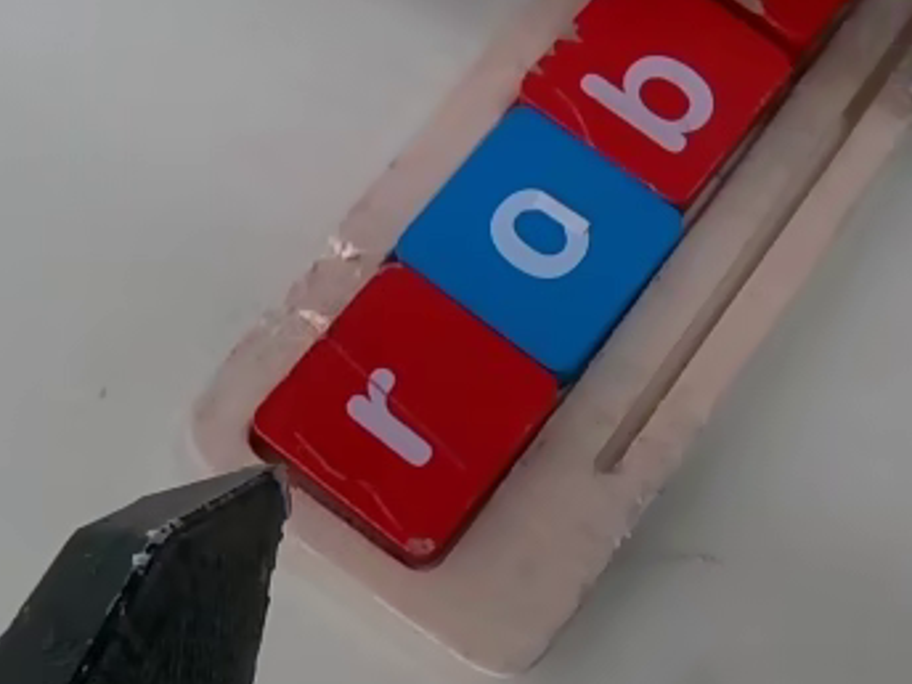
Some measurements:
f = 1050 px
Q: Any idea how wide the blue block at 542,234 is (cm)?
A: 3.1
